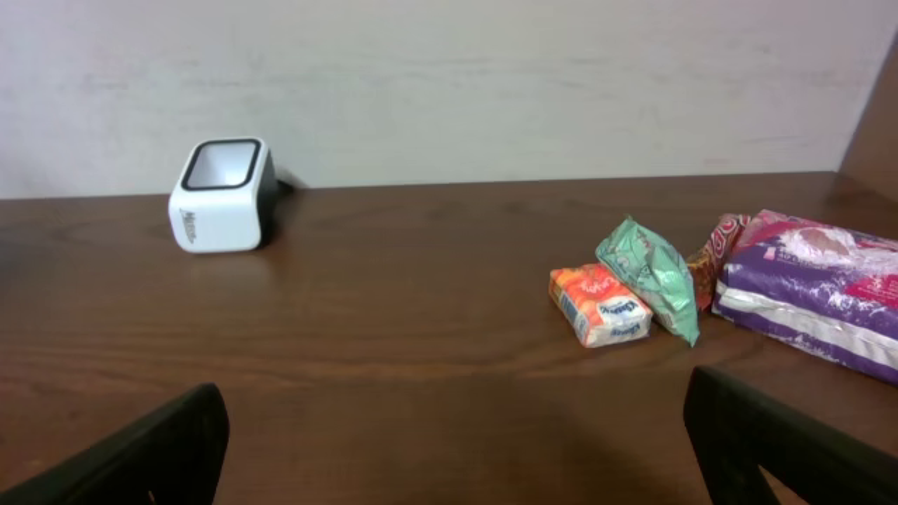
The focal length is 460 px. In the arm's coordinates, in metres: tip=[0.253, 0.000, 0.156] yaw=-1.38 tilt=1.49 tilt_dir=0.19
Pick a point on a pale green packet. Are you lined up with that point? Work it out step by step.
Pale green packet: pixel (643, 260)
Going straight down, the gripper lands: below the picture
Offset right in the picture ≈ 0.154 m
Offset up in the picture ≈ 0.249 m
Picture right, in the arm's axes = (cos(yaw), sin(yaw)) = (cos(-1.38), sin(-1.38)) = (0.190, -0.982)
Picture up, in the arm's axes = (-sin(yaw), cos(yaw)) = (0.982, 0.190)
Move = offset right × picture right + offset up × picture up = 0.154 × (0.190, -0.982) + 0.249 × (0.982, 0.190) = (0.274, -0.104) m
Target = tip + move = (0.253, 0.000) + (0.274, -0.104) = (0.527, -0.104) m
Distance to move = √(0.274² + (-0.104)²) = 0.293 m
Lined up (within 0.02 m)? 0.293 ≥ 0.02, so no
